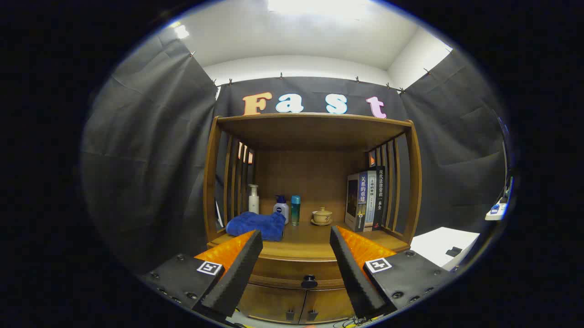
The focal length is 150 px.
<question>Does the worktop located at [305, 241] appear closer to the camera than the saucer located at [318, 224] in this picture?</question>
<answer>Yes.</answer>
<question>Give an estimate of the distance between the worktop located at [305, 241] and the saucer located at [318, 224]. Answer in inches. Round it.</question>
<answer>7 in.</answer>
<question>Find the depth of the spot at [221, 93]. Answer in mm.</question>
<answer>1241 mm.</answer>
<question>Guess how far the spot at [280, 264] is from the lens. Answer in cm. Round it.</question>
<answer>28 cm.</answer>
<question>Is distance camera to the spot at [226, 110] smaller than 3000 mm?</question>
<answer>Yes.</answer>
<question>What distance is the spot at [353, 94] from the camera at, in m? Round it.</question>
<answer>1.20 m.</answer>
